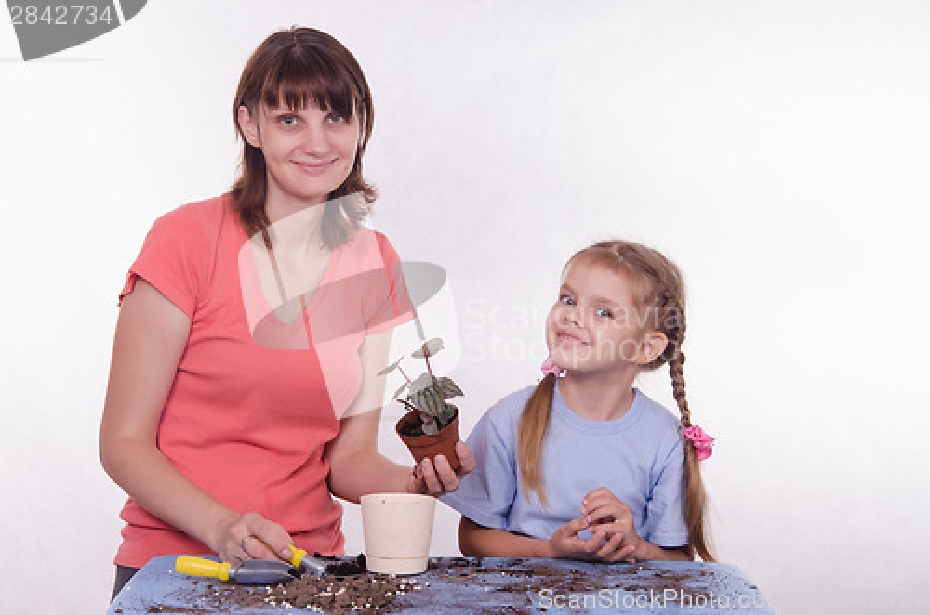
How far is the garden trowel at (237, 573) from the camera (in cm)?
149.3
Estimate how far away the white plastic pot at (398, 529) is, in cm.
156.0
